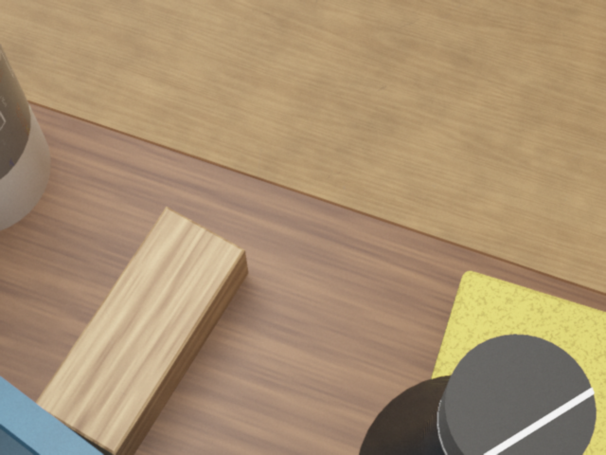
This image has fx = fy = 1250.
How far away from the viewer does the block at (x=145, y=335) sit?
~464 mm.
Determine whether the spot at (x=24, y=196) or the spot at (x=562, y=356) is closer to the camera.
The spot at (x=562, y=356).
Identify the one closer to the camera: the spot at (x=505, y=103) or the spot at (x=127, y=342).
The spot at (x=127, y=342).
So how far away from us is the spot at (x=337, y=393) in this picture?
~485 mm.
The spot at (x=93, y=408) is how far from the camera?
~454 mm.
Depth of the spot at (x=401, y=373) from the viewer?
~488 mm.
Taking depth into account, what's the distance between the block at (x=145, y=335) and the spot at (x=401, y=373)?
~101 mm.
